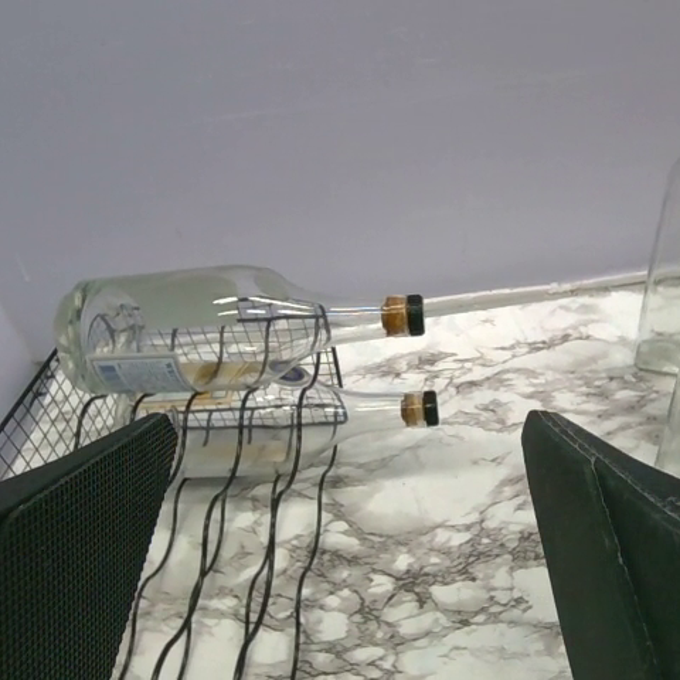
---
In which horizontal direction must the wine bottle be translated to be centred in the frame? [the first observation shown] right
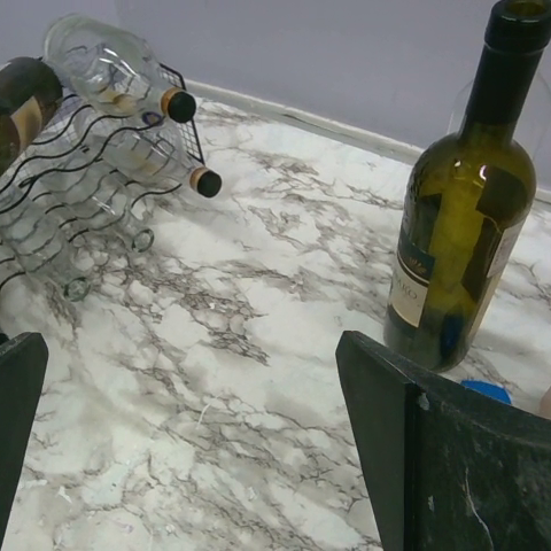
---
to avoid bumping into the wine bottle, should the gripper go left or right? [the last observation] left
